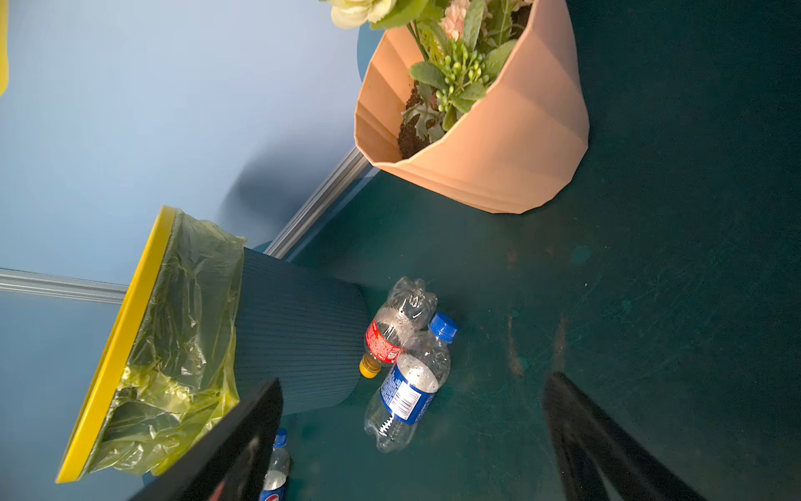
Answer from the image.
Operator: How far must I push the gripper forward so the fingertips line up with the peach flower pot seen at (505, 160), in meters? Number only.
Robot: 0.159
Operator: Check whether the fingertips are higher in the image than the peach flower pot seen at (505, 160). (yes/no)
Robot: no
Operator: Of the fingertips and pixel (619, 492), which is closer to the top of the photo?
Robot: the fingertips
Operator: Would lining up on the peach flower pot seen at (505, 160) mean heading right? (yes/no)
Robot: yes
